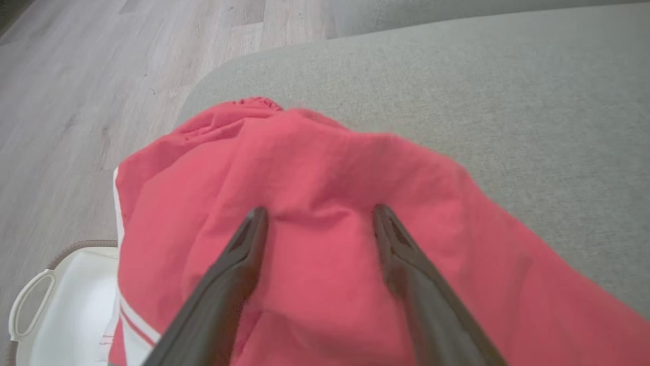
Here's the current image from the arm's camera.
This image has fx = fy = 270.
which of the white basket @ (61, 316) and the spot at pixel (366, 67) does the camera see from farther away white basket @ (61, 316)
Find out if the spot at pixel (193, 15) is farther than 200 centimetres from the camera
Yes or no? No
How far does the spot at pixel (90, 144) lie from the point of view of this shot, in cm? Leave out the unit. 79.7
Compute the depth of the spot at pixel (523, 231) in camera coordinates. (Unit: cm) Leave out the unit. 14.3
depth from camera for the spot at pixel (183, 251)
(Unit: cm) Leave out the unit. 11.1
how far away is the spot at pixel (90, 144) from the white basket @ (61, 316)
(Unit: cm) Leave out the unit. 57.3
Measure how far the spot at pixel (193, 15) and the spot at pixel (156, 181) are from each other. (Unit: cm) Leave out the unit. 126.8
